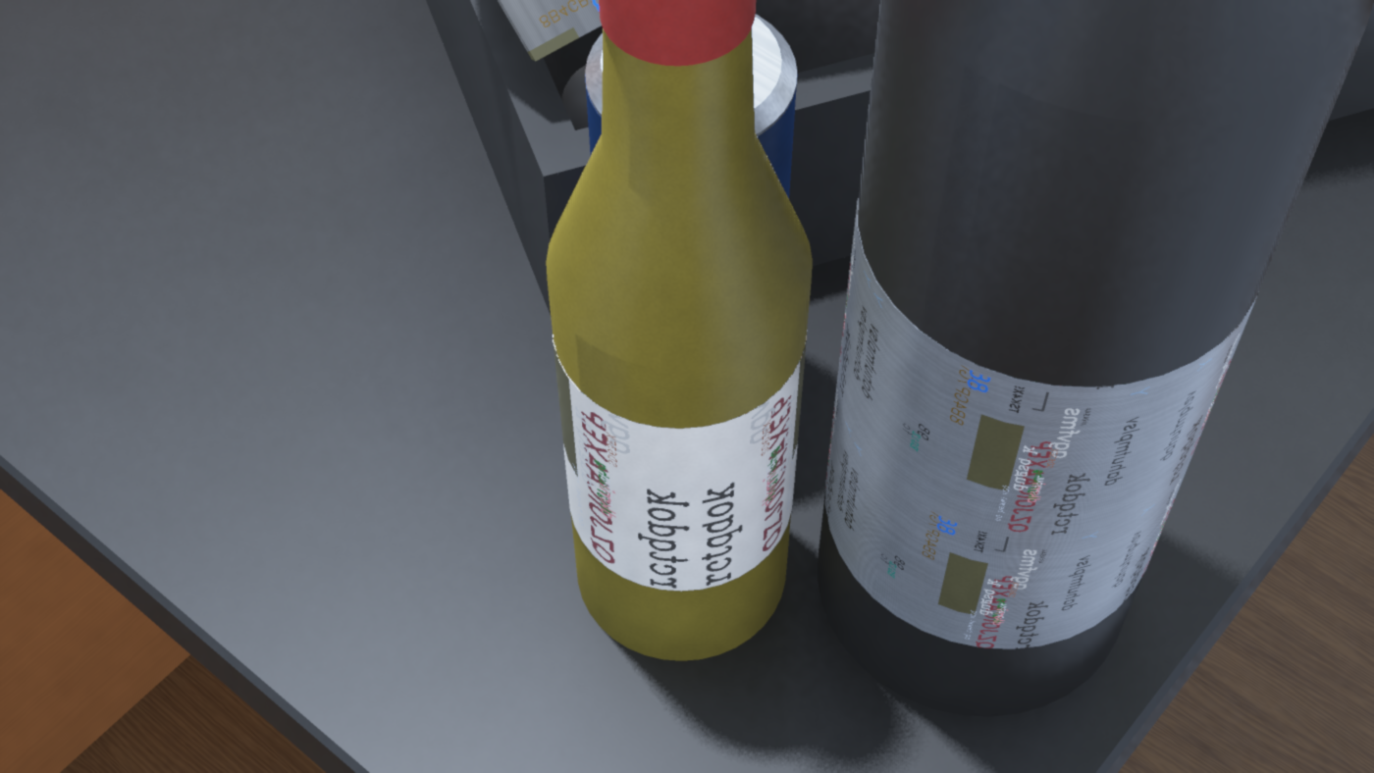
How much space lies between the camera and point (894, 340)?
394mm

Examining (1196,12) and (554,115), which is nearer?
(1196,12)

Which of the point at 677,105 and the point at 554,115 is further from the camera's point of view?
the point at 554,115

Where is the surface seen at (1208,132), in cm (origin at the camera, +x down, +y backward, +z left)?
(-4.3, -31.4, -8.9)

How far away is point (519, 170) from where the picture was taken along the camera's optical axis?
0.555 metres

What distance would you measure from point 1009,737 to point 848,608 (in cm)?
5.6

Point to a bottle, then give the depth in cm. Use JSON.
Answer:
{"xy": [679, 338], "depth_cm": 39.3}

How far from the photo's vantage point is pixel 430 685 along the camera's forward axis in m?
0.506

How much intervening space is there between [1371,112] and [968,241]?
0.339 metres

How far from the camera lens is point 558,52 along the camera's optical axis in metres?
0.643

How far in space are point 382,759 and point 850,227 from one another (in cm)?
22.0

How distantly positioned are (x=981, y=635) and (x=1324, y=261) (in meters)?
0.211

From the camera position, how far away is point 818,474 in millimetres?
546

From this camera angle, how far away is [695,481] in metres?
0.435

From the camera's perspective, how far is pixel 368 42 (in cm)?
65.1

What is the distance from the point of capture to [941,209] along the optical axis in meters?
0.351

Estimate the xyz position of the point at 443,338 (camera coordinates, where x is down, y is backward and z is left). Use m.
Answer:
(-0.015, -0.575, 0.076)

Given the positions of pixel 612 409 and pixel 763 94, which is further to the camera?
pixel 763 94
